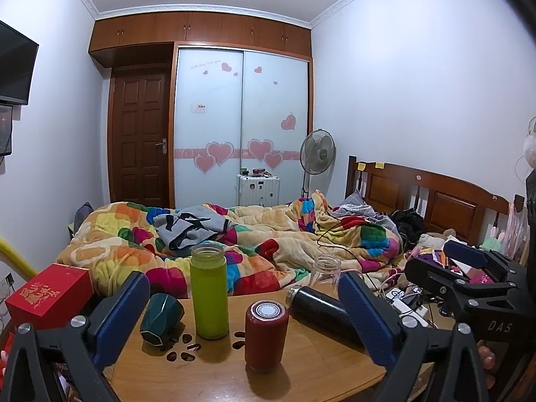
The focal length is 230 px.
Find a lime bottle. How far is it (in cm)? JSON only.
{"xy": [208, 259], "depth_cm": 35.0}
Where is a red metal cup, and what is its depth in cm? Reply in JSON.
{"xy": [267, 317], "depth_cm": 27.8}
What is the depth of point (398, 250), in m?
0.871
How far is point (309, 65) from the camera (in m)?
2.244
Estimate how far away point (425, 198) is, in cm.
111.2
